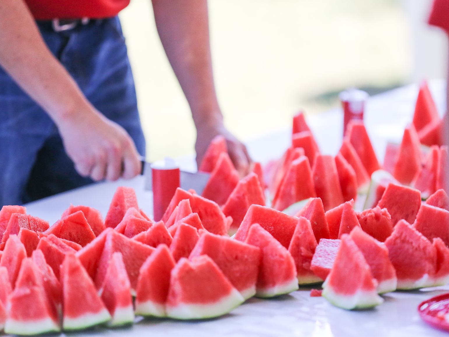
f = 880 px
sensor-to-point at (277, 290) distance ... 1.31 m
the triangular watermelon wedge at (154, 283) depth estimate ... 1.26 m
the point at (223, 168) distance to camera ... 1.76 m
the point at (187, 280) depth from viewpoint ... 1.25 m
